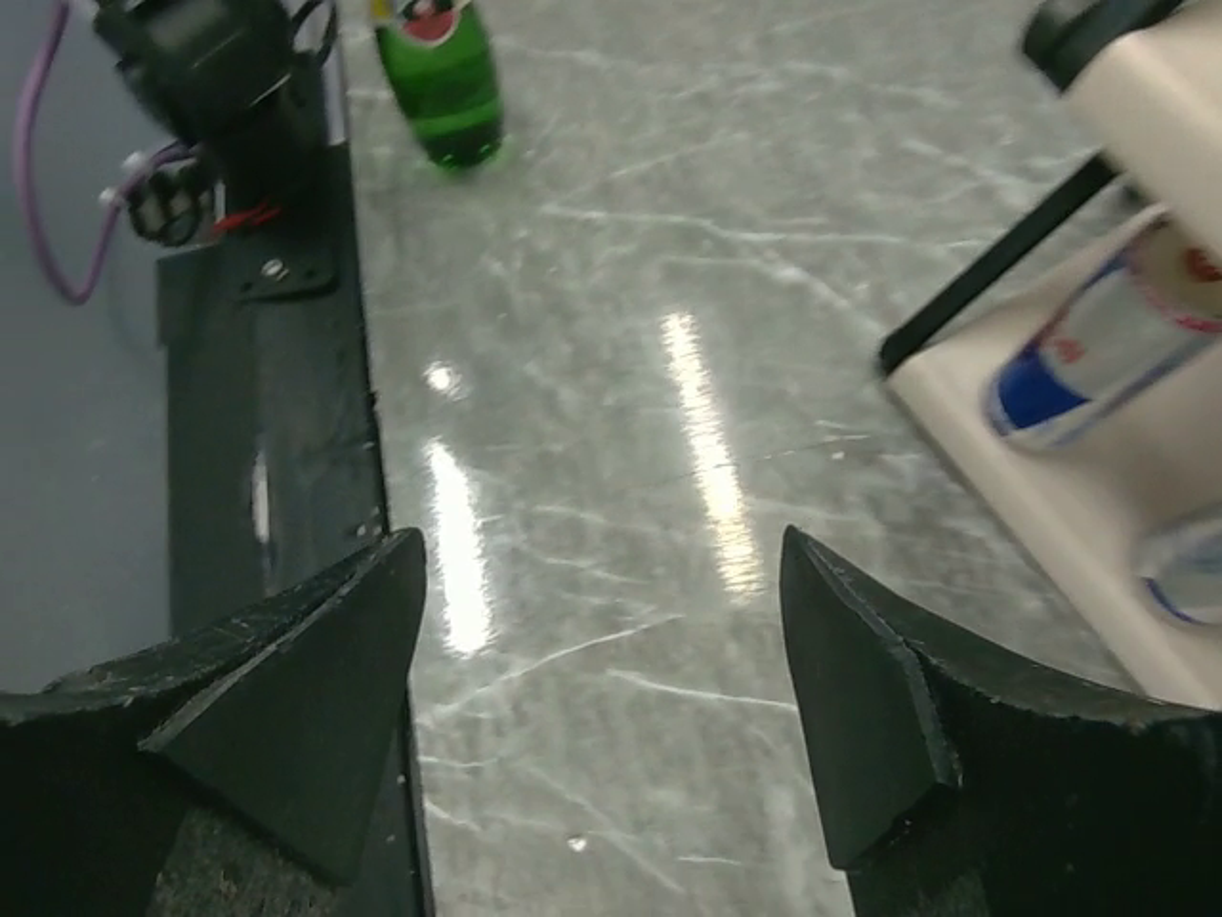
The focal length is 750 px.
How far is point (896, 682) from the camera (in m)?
0.082
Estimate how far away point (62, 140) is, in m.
0.522
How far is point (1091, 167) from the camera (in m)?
0.357
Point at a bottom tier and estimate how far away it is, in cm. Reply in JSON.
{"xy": [1083, 501], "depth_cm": 38.5}
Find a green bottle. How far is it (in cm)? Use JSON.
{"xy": [434, 48], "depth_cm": 41.3}
